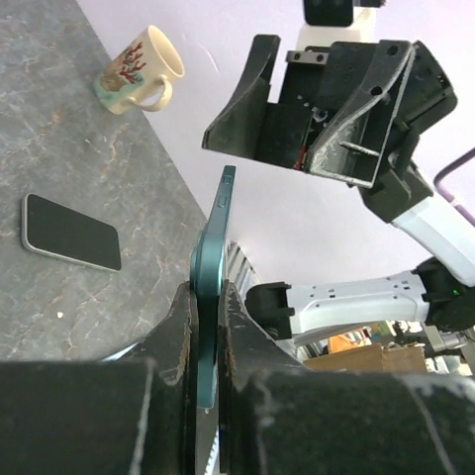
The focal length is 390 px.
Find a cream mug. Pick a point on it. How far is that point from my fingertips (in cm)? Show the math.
Where the fingertips would meet: at (210, 288), depth ≈ 14.9 cm
Cream mug: at (147, 64), depth ≈ 61.3 cm
Forward = object depth - fingertip depth = 61.3 - 14.9 = 46.4 cm
Right of the fingertips ≈ -10.4 cm
Down from the fingertips ≈ -29.6 cm
Distance = √(forward² + right² + down²) = √(46.4² + (-10.4)² + (-29.6)²) = 56.0 cm
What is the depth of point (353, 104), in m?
0.251
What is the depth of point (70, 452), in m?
0.030
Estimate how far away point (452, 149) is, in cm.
71.1
